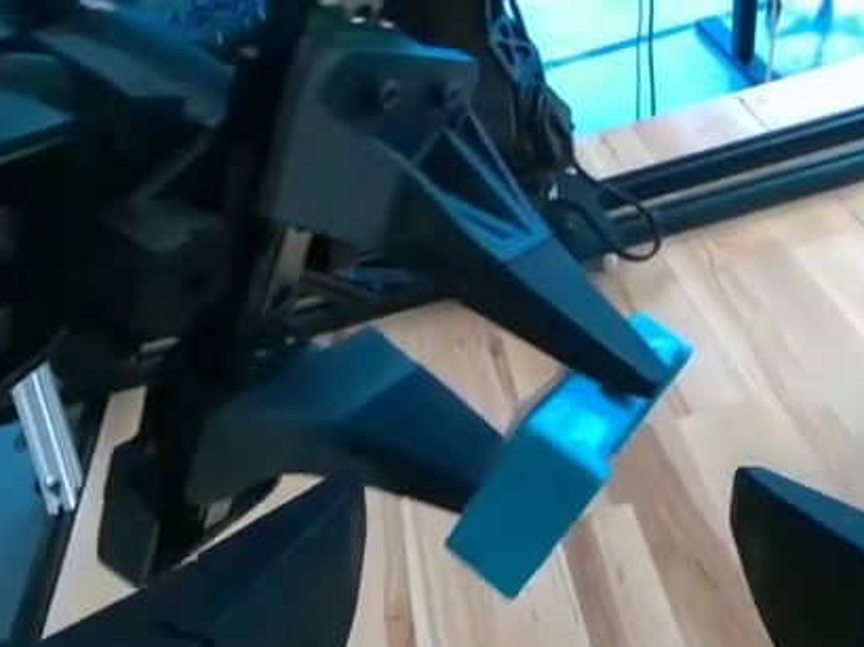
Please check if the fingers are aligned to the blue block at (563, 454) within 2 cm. yes
